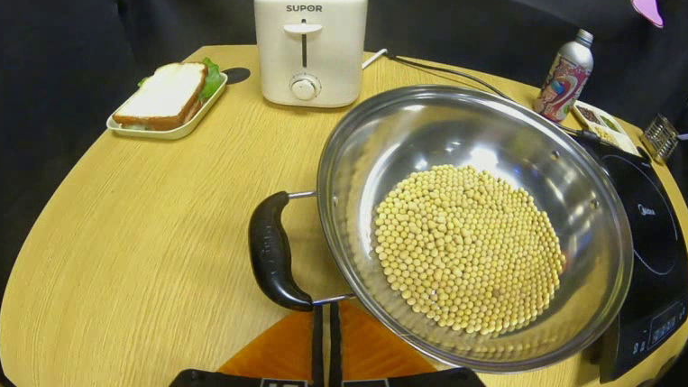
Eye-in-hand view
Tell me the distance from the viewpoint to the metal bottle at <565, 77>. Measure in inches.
11.5 inches
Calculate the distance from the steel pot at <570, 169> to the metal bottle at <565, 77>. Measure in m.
0.197 meters
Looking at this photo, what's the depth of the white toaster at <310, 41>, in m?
0.246 meters
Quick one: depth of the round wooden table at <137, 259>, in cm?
18.4 centimeters
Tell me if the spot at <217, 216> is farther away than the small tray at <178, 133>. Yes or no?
No
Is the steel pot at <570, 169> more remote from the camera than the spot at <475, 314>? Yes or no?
Yes
